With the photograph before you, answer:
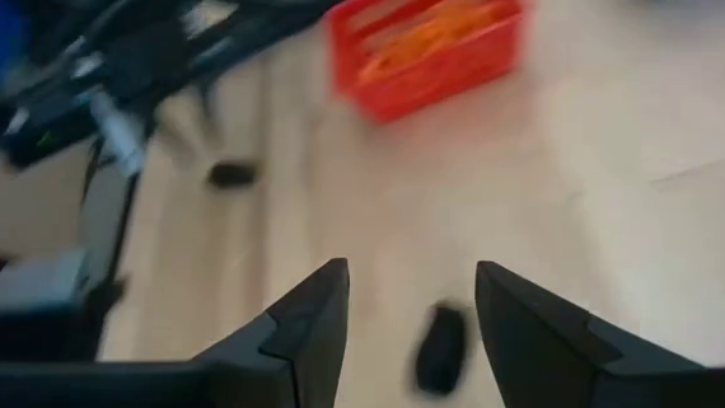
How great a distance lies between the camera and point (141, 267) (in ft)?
1.341

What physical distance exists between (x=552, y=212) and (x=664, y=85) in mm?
115

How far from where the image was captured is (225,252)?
1.208 feet

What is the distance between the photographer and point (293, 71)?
0.452 metres

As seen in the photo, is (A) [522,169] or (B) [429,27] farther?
(B) [429,27]

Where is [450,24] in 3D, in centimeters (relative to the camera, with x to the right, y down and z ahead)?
(7.6, -15.4, 35.1)

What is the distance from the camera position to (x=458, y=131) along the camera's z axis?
31.8 cm

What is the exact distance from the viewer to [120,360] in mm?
379

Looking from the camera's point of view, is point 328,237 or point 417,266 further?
point 328,237

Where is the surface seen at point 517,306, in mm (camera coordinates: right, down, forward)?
(31, 20, 80)

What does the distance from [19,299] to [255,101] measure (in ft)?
2.141

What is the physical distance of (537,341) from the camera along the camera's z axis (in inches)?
2.86

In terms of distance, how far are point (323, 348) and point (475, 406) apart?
7.37 inches

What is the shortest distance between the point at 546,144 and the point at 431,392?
0.180m

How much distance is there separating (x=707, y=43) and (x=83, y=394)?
36.1cm

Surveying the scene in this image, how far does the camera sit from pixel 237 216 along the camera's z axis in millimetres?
383

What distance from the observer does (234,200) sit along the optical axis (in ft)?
1.295

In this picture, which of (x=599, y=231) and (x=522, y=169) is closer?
(x=599, y=231)

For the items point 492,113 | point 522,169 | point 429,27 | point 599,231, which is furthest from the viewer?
point 429,27

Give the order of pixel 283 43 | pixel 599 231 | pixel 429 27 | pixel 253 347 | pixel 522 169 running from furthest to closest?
pixel 283 43 → pixel 429 27 → pixel 522 169 → pixel 599 231 → pixel 253 347

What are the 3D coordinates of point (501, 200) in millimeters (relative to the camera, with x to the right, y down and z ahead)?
(95, -3, 276)

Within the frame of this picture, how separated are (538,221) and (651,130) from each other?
0.092 meters

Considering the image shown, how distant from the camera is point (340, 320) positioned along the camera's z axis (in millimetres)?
90
